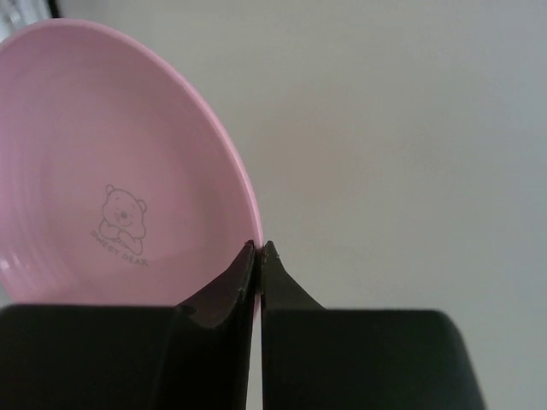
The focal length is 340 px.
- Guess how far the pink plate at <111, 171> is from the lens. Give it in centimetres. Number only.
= 18.8
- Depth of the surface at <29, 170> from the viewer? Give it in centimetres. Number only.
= 20.0
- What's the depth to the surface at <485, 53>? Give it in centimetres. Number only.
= 24.2
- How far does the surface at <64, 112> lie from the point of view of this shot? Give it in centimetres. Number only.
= 18.4
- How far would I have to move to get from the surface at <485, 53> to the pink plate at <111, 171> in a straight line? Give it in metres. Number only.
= 0.269
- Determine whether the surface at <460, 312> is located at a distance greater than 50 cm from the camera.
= No
